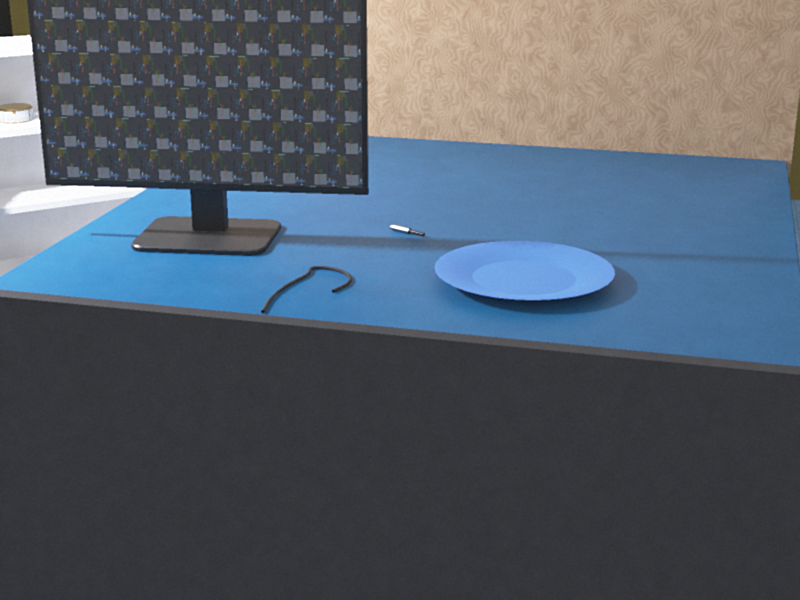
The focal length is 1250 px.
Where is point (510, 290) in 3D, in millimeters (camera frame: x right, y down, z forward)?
(160, -14, 1810)

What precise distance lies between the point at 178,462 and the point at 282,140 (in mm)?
752

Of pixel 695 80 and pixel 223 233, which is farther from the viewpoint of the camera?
pixel 695 80

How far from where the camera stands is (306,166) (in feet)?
6.530

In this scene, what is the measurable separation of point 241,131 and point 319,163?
0.438 ft

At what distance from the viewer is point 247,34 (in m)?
1.927

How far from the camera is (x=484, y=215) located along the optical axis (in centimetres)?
217.7

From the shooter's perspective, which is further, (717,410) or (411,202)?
(411,202)

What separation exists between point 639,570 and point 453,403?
0.255m

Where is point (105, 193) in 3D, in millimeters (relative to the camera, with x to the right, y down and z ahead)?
(-733, -265, 3108)

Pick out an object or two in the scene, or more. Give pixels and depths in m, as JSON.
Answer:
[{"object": "monitor", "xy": [203, 105], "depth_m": 1.974}]

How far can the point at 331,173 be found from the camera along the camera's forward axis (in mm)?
1990

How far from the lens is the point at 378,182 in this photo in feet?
7.812

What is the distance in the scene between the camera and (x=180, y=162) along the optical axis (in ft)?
6.600

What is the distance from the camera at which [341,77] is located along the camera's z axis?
1934mm

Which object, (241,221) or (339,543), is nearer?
(339,543)

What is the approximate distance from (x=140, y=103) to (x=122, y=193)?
3.846ft

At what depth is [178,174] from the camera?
6.625ft
